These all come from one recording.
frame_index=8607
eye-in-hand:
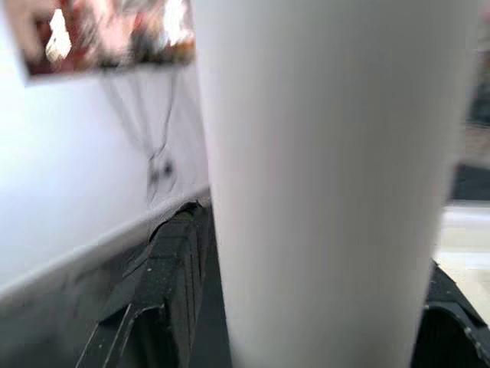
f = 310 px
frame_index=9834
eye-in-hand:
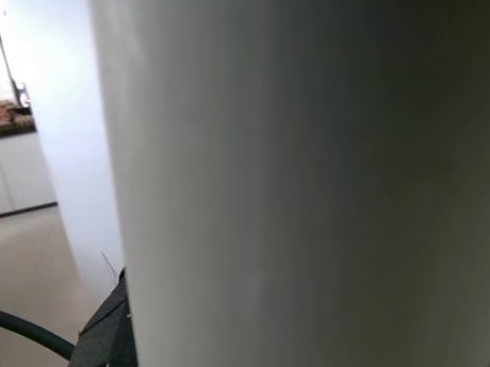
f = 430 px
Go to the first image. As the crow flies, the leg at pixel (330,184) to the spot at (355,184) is 0.4cm.
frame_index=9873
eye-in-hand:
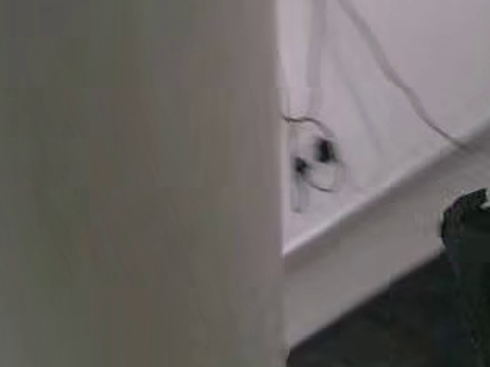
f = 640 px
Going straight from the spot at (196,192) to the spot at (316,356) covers 40.9cm.
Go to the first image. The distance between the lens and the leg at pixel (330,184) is 4.6cm.
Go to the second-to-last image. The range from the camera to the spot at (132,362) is 6.5cm.
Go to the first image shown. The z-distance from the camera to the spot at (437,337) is 6.0cm.
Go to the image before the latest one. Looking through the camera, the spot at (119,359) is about 6.4cm away.
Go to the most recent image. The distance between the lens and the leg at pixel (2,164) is 4.8cm.
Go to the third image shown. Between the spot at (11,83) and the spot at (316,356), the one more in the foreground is the spot at (11,83).
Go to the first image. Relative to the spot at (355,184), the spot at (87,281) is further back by 34.1cm.
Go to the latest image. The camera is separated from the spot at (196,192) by 5.8cm.
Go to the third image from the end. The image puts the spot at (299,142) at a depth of 4.4cm.
